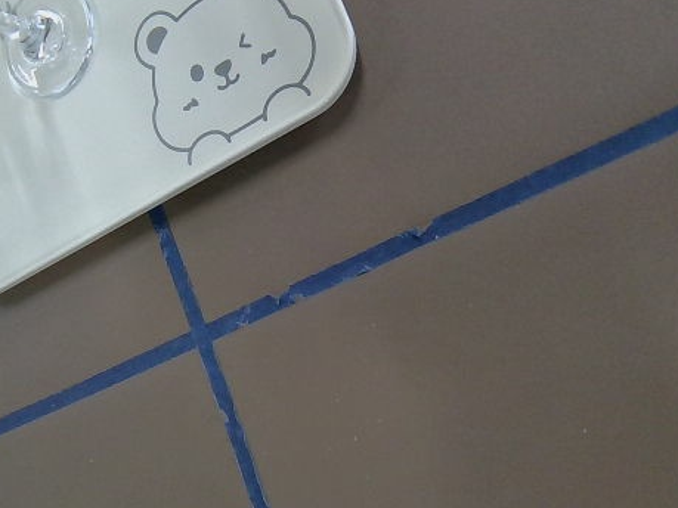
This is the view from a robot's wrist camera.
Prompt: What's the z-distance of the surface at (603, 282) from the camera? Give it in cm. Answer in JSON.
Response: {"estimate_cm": 29.6}

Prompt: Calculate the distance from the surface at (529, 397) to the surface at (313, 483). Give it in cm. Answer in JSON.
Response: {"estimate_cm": 11.5}

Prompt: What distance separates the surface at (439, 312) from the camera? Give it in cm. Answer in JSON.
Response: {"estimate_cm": 32.0}

